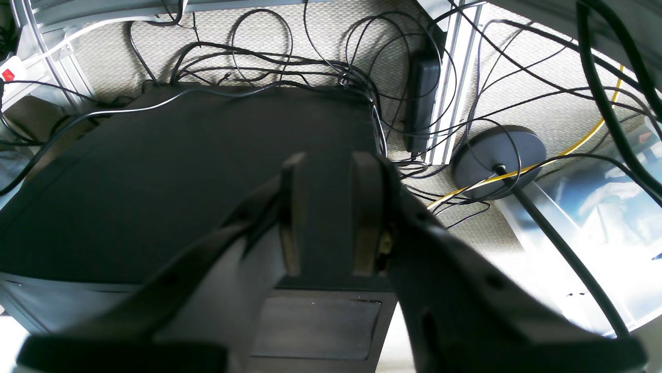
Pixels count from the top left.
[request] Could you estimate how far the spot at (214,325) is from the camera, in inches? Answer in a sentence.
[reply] The camera is separated from the spot at (214,325) by 2.6 in.
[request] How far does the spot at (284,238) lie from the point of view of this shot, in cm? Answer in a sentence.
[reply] In camera coordinates, the spot at (284,238) has a depth of 9.6 cm.
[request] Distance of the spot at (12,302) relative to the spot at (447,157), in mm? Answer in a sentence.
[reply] In the real scene, the spot at (447,157) and the spot at (12,302) are separated by 802 mm, point to point.
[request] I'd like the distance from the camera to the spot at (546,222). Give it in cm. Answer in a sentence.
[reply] The spot at (546,222) appears at a camera distance of 60.0 cm.
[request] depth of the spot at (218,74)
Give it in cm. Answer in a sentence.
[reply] The depth of the spot at (218,74) is 63.2 cm.
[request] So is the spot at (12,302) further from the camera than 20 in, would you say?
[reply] Nope.
